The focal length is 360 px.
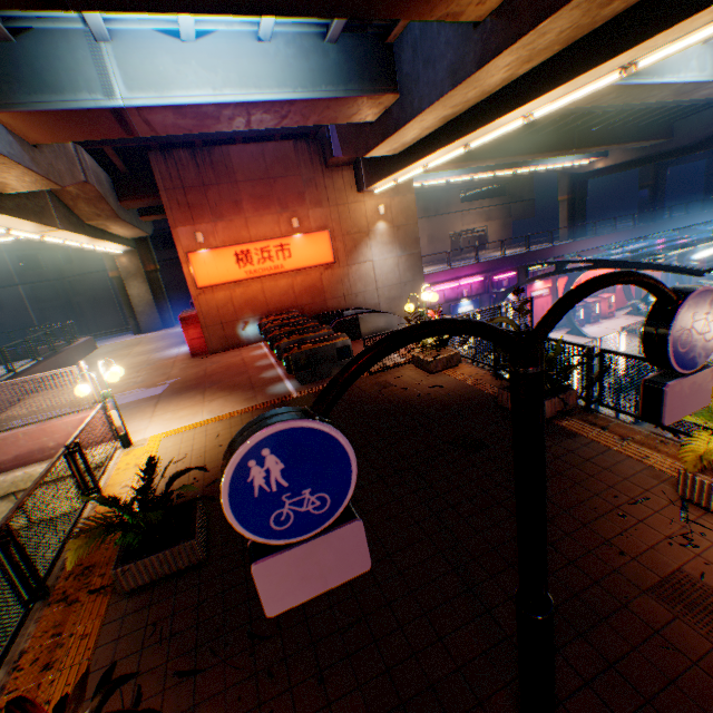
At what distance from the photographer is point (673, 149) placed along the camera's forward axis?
100ft

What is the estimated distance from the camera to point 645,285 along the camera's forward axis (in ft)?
6.72

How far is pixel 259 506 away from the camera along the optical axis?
1.42 m

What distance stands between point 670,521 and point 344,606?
403cm

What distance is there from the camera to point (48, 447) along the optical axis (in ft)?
29.0

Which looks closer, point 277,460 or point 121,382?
point 277,460

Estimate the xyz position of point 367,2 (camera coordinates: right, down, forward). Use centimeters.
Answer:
(18, -603, 608)

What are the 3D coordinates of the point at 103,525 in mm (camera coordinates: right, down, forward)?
(-3141, 2092, 4418)

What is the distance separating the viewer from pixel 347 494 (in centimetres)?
156

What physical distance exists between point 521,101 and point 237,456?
10433 mm

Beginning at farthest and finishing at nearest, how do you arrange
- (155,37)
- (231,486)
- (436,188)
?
(436,188)
(155,37)
(231,486)

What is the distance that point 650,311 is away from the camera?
2.25 meters

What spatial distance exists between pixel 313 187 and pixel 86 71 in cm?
1043

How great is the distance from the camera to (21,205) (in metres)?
10.8

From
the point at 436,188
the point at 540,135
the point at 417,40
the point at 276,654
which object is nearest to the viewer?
the point at 276,654

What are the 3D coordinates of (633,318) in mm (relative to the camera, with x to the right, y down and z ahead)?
(23867, -3314, 30734)

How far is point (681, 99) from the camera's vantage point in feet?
55.5

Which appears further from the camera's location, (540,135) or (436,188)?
(436,188)

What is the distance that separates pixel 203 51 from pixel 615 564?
1239 centimetres

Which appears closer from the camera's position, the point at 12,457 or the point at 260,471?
the point at 260,471

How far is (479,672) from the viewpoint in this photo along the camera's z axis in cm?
321

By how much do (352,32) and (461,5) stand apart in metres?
4.14

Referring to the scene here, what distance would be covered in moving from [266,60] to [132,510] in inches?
412
